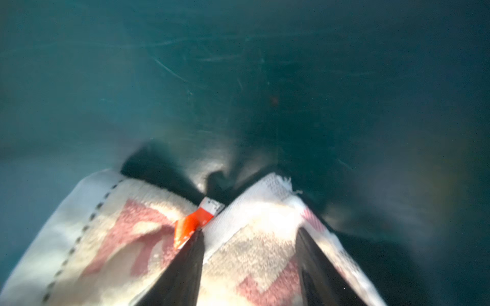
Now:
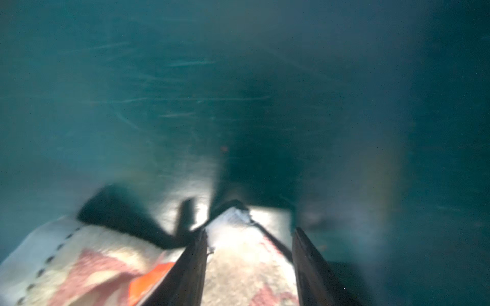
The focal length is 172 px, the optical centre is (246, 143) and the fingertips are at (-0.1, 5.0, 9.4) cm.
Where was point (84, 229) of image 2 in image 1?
[126, 181]
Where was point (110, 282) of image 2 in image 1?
[152, 234]
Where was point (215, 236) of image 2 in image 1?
[253, 202]
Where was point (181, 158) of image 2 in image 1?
[224, 112]
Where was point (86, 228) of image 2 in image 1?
[129, 180]
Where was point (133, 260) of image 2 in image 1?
[173, 215]
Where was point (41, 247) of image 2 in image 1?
[91, 194]
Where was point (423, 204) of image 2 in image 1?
out of view
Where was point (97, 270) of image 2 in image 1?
[141, 220]
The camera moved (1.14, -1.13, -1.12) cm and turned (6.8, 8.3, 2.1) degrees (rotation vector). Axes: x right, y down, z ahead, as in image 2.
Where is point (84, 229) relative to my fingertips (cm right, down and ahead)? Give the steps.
In image 1: (126, 181)
Lens distortion: small, but non-square pixels can throw off triangulation
Depth by eye ≈ 9.0 cm
Right of the camera ≈ -8.5 cm
Down from the camera ≈ 4.2 cm
Offset = (right, down, depth) - fingertips = (-8.5, 4.2, 9.0) - (-0.1, 5.0, 9.4) = (-8.4, -0.8, -0.4) cm
Is that point where the fingertips would close? no
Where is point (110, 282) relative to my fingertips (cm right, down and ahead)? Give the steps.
In image 1: (152, 234)
Lens distortion: small
With the camera's turn undone = (152, 234) rotated by (-6.8, -8.3, -2.1) degrees = (111, 278)
Parallax in y = 278 - 282 = -4 px, too small to triangulate
Depth by eye ≈ 9.0 cm
Right of the camera ≈ -7.1 cm
Down from the camera ≈ 6.9 cm
Offset = (right, down, depth) - fingertips = (-7.1, 6.9, 9.0) - (-0.1, 5.0, 9.4) = (-7.0, 1.9, -0.4) cm
Is that point where the fingertips would close? no
